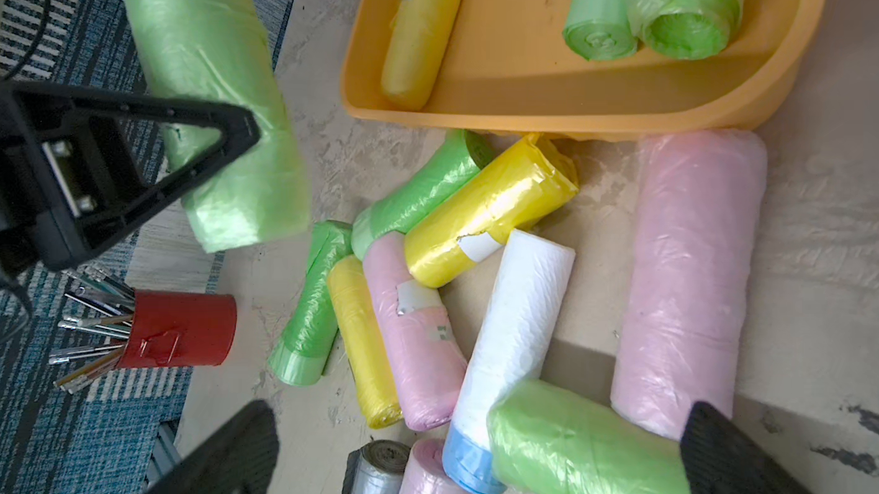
Is the light green roll at column 463, row 154 supposed to come closer to the camera or go farther from the camera to get to the pink roll at column 703, row 185?
Answer:
closer
To bring the light green roll at column 463, row 154 to the pink roll at column 703, row 185, is the motion to the right or to the left in the image?
Answer:
right
